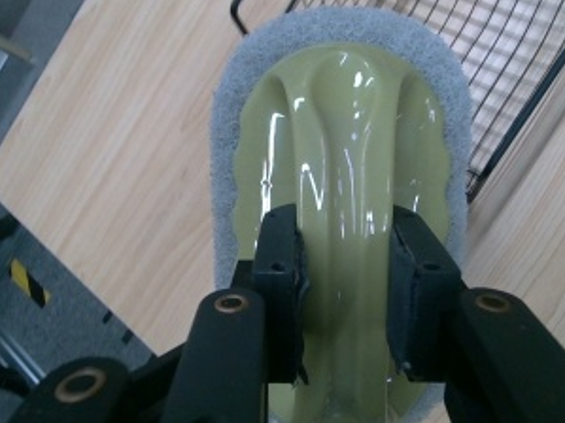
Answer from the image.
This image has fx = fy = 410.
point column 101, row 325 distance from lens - 43 inches
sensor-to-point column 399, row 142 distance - 4 inches
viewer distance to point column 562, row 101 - 10 inches
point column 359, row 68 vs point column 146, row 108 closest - Point column 359, row 68
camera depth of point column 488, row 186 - 10 inches
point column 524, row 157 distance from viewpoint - 10 inches
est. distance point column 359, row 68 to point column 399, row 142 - 1 inch
